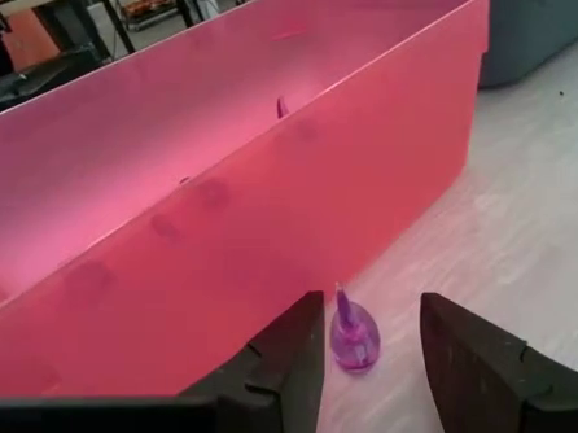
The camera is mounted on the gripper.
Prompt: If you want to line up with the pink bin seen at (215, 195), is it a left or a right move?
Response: left

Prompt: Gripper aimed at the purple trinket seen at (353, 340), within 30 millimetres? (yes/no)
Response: Yes.

